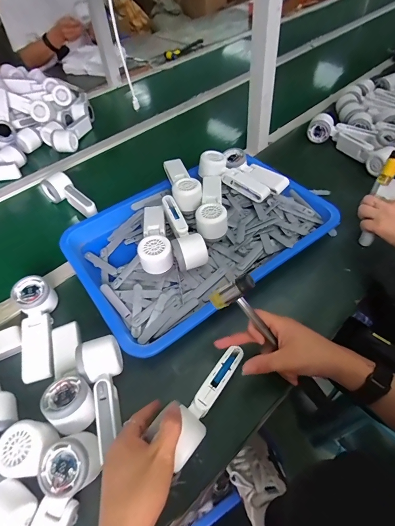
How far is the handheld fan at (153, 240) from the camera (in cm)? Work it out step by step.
Opposite edges: (145, 207), (159, 274)
True size: about 12.8 cm
Apparent size = sqrt((159 - 145)^2 + (274 - 207)^2) = 68 px
Focal length: about 310 px
Distance = focal length * true size / apparent size = 310 * 12.8 / 68 = 58.4 cm
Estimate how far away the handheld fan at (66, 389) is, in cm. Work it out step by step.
Opposite edges: (52, 330), (74, 434)
True size: about 15.1 cm
Apparent size = sqrt((74 - 52)^2 + (434 - 330)^2) = 106 px
Distance = focal length * true size / apparent size = 310 * 15.1 / 106 = 44.2 cm
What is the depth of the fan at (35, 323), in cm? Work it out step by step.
Opposite edges: (31, 275), (45, 379)
True size: about 16.8 cm
Apparent size = sqrt((45 - 31)^2 + (379 - 275)^2) = 105 px
Distance = focal length * true size / apparent size = 310 * 16.8 / 105 = 49.6 cm
